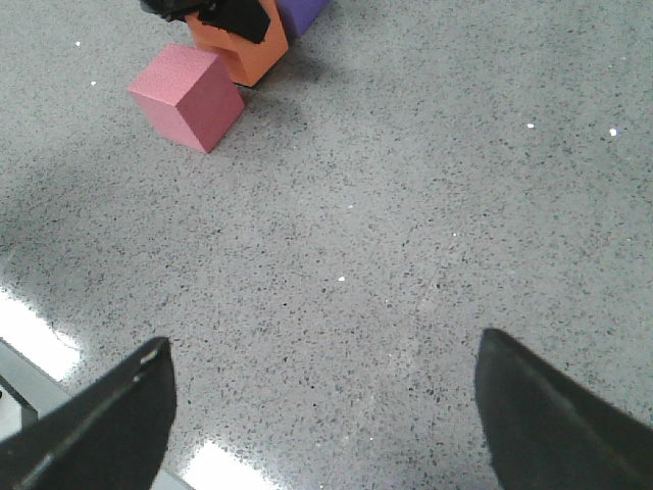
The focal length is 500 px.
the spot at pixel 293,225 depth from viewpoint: 375 millimeters
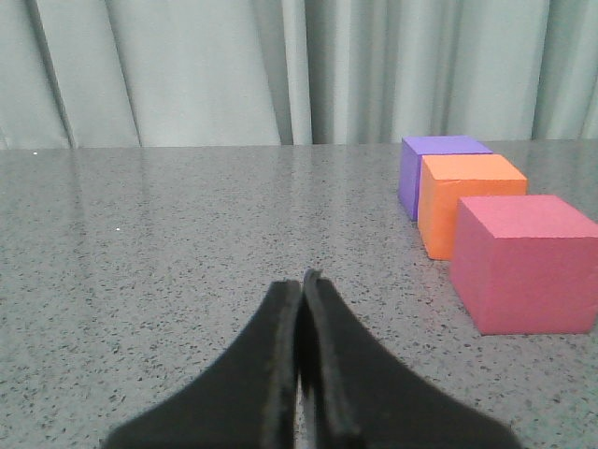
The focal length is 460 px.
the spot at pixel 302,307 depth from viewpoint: 109 millimeters
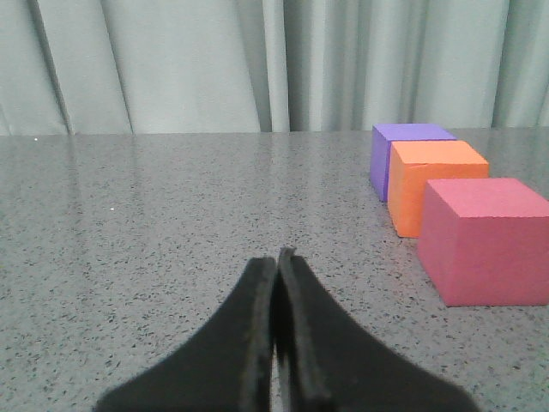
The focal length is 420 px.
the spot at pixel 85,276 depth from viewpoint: 285 millimeters
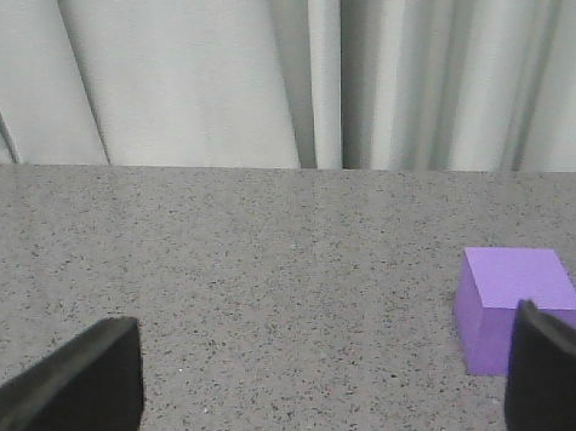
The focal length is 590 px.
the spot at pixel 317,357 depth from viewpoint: 399 millimeters
